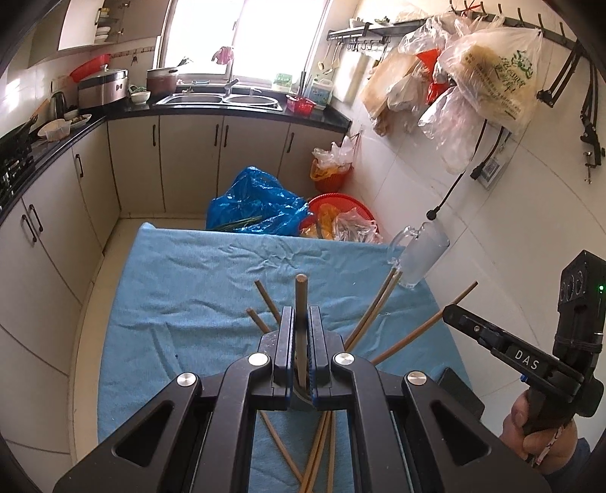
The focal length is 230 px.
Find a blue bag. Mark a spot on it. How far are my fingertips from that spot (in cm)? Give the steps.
Where the fingertips would meet: at (300, 313), depth: about 13.1 cm
Blue bag: at (255, 194), depth: about 80.6 cm
Forward = object depth - fingertip depth = 80.6 - 13.1 = 67.5 cm
Right of the fingertips: about -16.3 cm
Down from the fingertips: about -24.4 cm
Total distance = sqrt(forward^2 + right^2 + down^2) = sqrt(67.5^2 + (-16.3)^2 + (-24.4)^2) = 73.6 cm
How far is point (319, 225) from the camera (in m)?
0.81
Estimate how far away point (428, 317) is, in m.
0.47
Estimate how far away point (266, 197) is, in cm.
78.6
